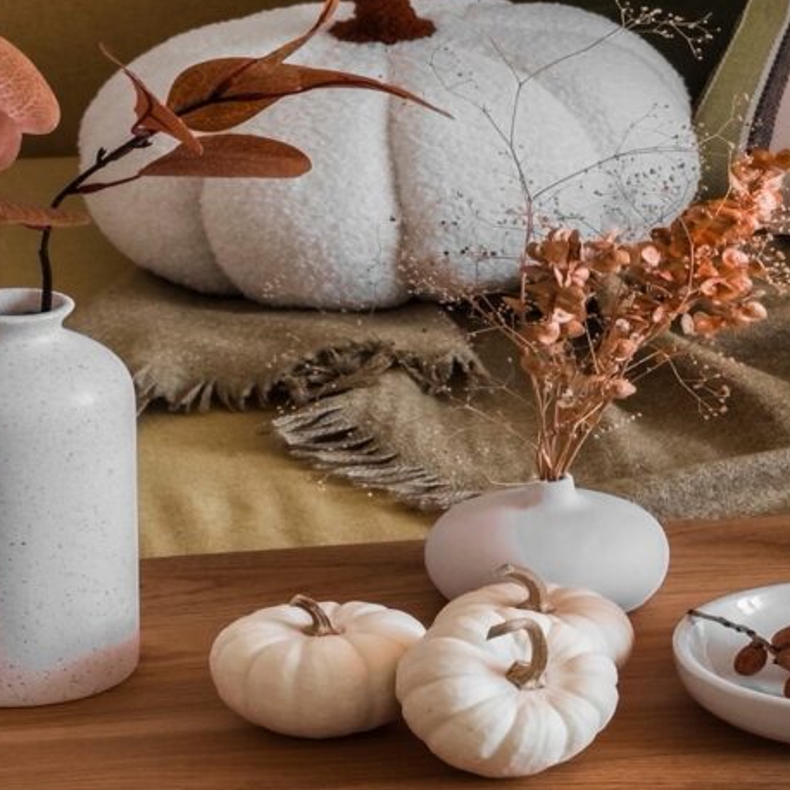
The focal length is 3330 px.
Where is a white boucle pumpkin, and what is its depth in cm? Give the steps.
Location: (409, 157)
Opposite edges: (88, 206), (689, 109)
Size in the image = √((689 − 88)² + (206 − 109)²) = 609 px
True size ≈ 34.8 cm
Depth = focal length × true size / size in the image = 3330 × 34.8 / 609 = 190.3 cm
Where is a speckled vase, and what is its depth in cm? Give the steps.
Location: (14, 511)
Opposite edges: (14, 290), (14, 701)
Size in the image = 701 − 290 = 411 px
True size ≈ 15.9 cm
Depth = focal length × true size / size in the image = 3330 × 15.9 / 411 = 128.8 cm
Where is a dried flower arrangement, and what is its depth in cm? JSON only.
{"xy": [637, 304], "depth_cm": 137.5}
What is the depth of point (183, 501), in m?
1.68
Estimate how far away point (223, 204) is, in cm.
189.3
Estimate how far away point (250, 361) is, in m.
1.82
